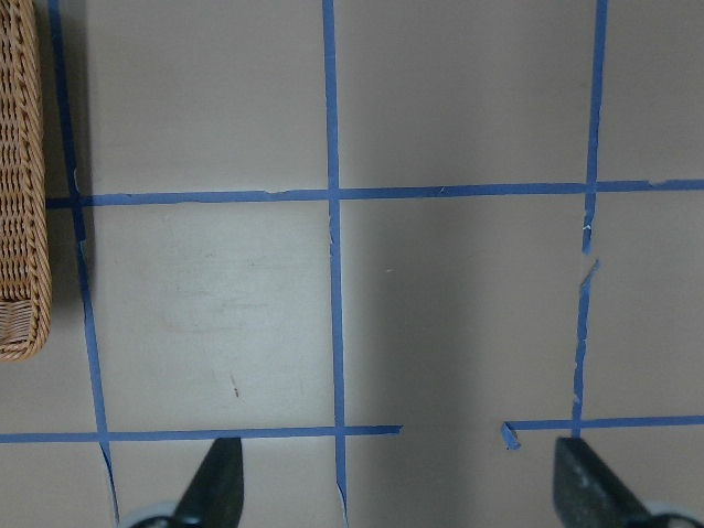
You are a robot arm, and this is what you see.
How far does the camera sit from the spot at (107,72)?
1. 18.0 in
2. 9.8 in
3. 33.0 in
1
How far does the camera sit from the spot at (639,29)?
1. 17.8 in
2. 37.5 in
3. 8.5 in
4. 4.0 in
1
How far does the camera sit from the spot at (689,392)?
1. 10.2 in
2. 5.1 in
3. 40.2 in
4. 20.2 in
4
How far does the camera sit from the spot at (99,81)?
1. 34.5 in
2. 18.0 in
2
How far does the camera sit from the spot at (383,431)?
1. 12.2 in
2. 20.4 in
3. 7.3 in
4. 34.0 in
2
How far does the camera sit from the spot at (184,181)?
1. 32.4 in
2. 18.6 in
2
